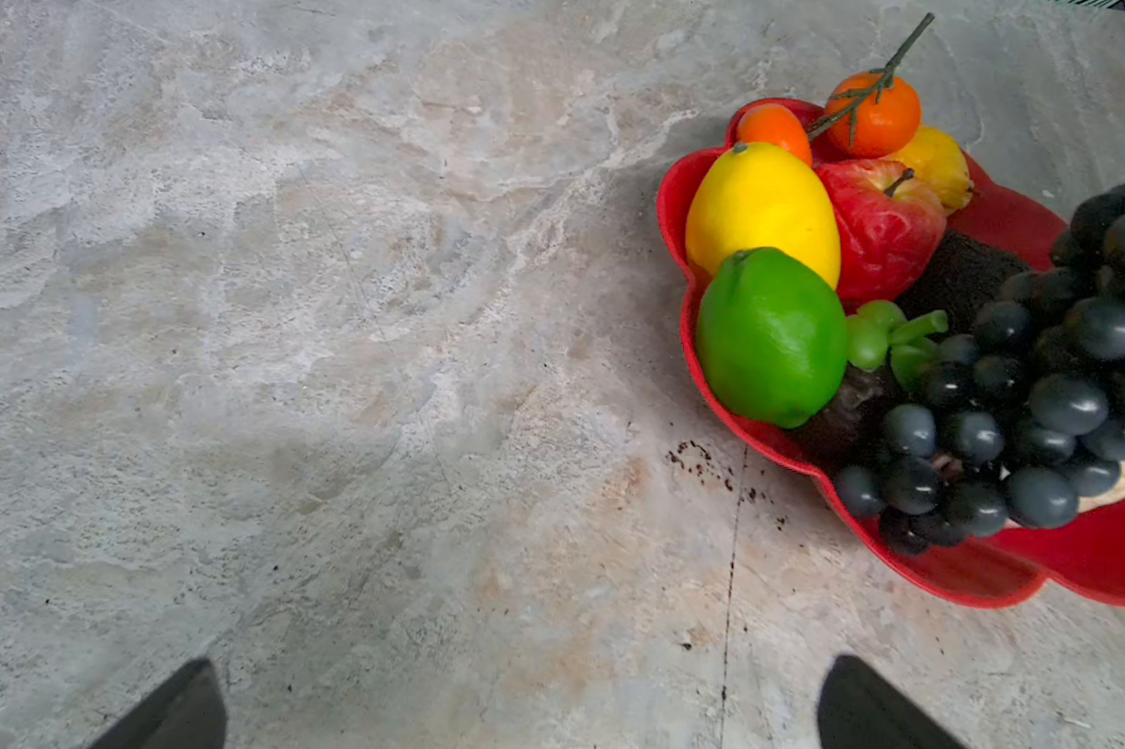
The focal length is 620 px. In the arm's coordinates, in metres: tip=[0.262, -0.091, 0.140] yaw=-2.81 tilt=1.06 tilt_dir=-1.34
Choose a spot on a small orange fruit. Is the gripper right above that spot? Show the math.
Small orange fruit: at (769, 123)
Spot straight below the gripper: (438, 734)
Gap right in the image: about 0.137 m
Gap up in the image: about 0.233 m
Image right, in the arm's axes = (cos(yaw), sin(yaw)) = (cos(-2.81), sin(-2.81)) = (-0.946, -0.326)
Image up, in the arm's axes = (-sin(yaw), cos(yaw)) = (0.326, -0.946)
Move = gap right * image right + gap up * image up = 0.137 * (-0.946, -0.326) + 0.233 * (0.326, -0.946) = (-0.054, -0.265) m
Goal = tip + move = (0.262, -0.091) + (-0.054, -0.265) = (0.208, -0.356) m
Length of the move = sqrt((-0.054)^2 + (-0.265)^2) = 0.270 m
Lined up (within 0.02 m)? 0.270 >= 0.02, so no
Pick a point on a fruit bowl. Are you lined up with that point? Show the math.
Fruit bowl: at (1118, 555)
Spot straight below the gripper: (438, 734)
Gap right in the image: about 0.258 m
Gap up in the image: about 0.054 m
Image right, in the arm's axes = (cos(yaw), sin(yaw)) = (cos(-2.81), sin(-2.81)) = (-0.946, -0.326)
Image up, in the arm's axes = (-sin(yaw), cos(yaw)) = (0.326, -0.946)
Move = gap right * image right + gap up * image up = 0.258 * (-0.946, -0.326) + 0.054 * (0.326, -0.946) = (-0.226, -0.135) m
Goal = tip + move = (0.262, -0.091) + (-0.226, -0.135) = (0.036, -0.226) m
Length of the move = sqrt((-0.226)^2 + (-0.135)^2) = 0.263 m
Lined up (within 0.02 m)? 0.263 >= 0.02, so no
